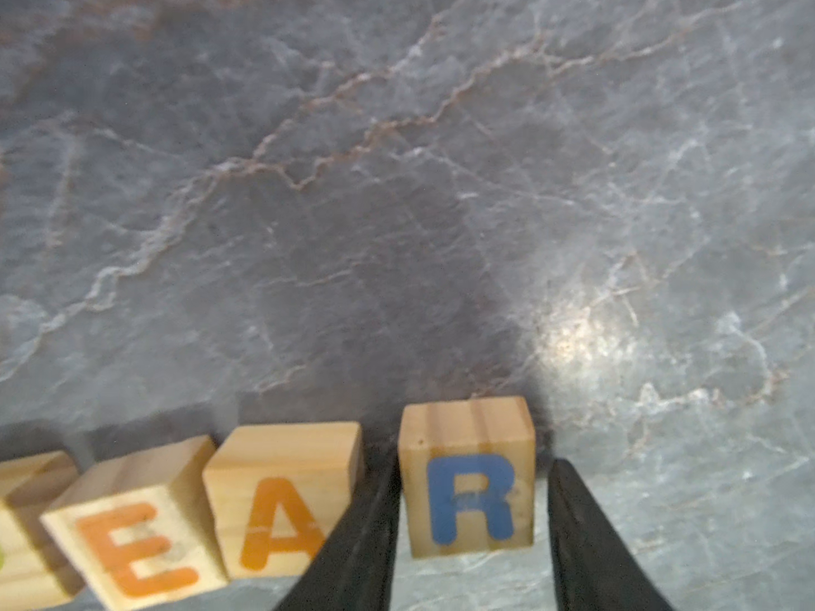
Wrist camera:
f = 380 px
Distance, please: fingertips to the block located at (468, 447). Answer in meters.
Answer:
0.022 m
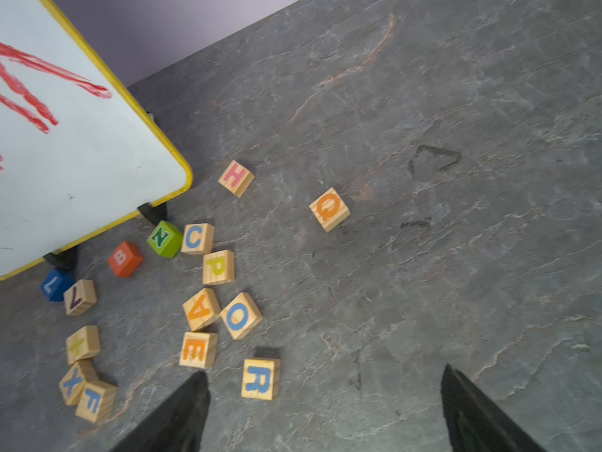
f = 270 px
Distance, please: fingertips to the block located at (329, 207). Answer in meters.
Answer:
0.189 m
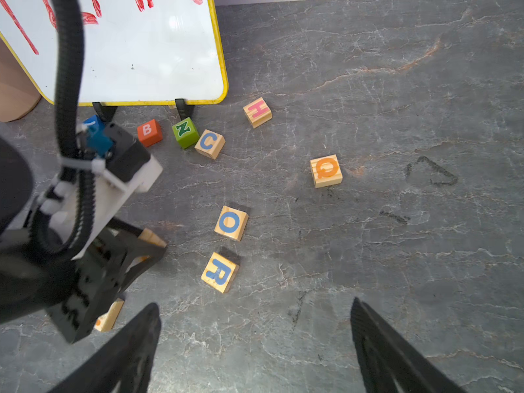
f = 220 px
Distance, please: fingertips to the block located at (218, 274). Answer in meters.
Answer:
0.145 m
